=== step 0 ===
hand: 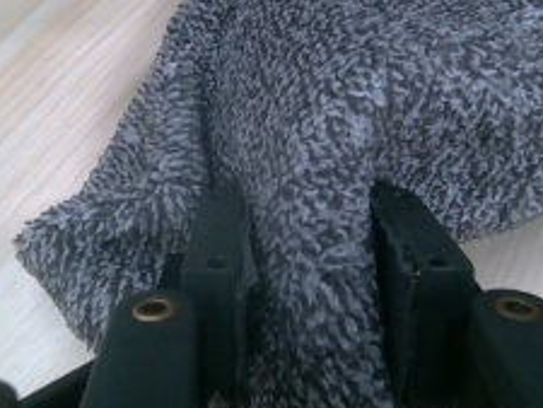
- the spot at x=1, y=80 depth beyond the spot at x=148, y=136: 2.9 cm
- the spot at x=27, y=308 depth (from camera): 11.7 cm
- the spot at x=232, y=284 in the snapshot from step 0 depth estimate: 7.1 cm
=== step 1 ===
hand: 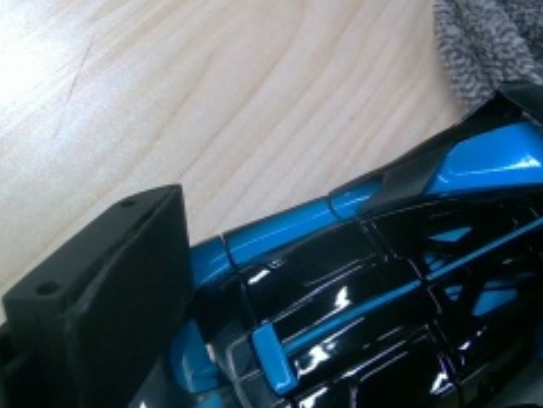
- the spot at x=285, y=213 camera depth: 11.1 cm
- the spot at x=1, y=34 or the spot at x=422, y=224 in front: the spot at x=422, y=224
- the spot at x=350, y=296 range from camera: 8.7 cm
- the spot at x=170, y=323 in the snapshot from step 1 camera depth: 8.5 cm
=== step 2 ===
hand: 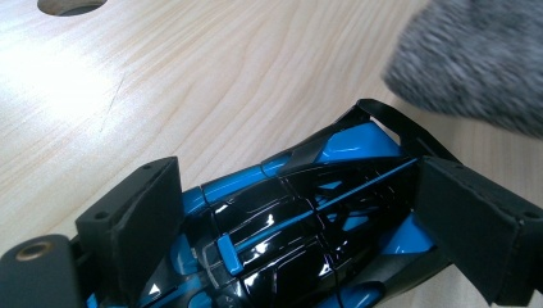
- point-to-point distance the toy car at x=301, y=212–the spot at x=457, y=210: 4.2 cm
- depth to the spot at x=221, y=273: 7.9 cm
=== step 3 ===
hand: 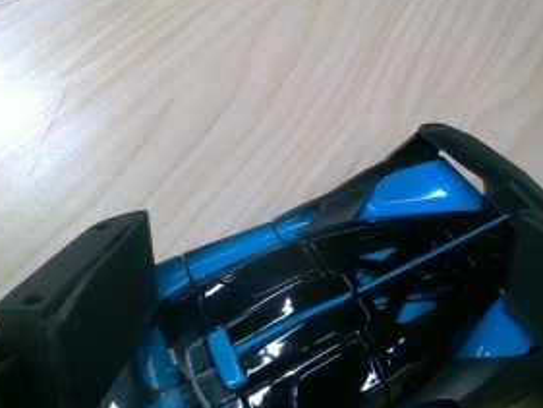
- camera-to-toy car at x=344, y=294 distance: 8.6 cm
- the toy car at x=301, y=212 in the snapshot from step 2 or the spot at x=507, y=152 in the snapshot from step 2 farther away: the spot at x=507, y=152 in the snapshot from step 2
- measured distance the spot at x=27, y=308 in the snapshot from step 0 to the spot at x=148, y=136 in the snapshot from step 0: 5.0 cm
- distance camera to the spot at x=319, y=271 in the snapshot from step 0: 7.7 cm
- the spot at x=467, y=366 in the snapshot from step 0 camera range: 7.0 cm
